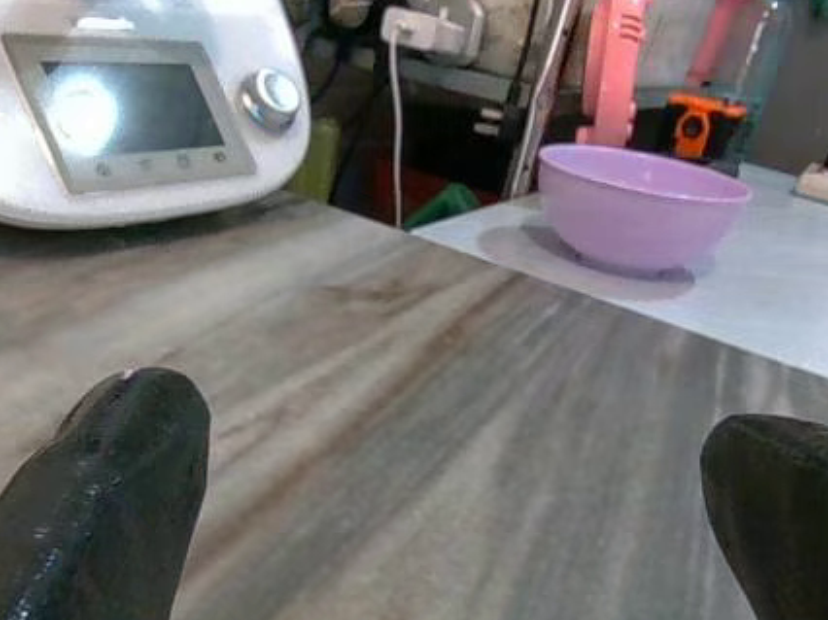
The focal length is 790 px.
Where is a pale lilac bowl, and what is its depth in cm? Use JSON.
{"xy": [634, 210], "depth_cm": 49.3}
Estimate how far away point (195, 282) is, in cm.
39.3
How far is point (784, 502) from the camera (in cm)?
8.4
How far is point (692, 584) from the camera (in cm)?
24.1
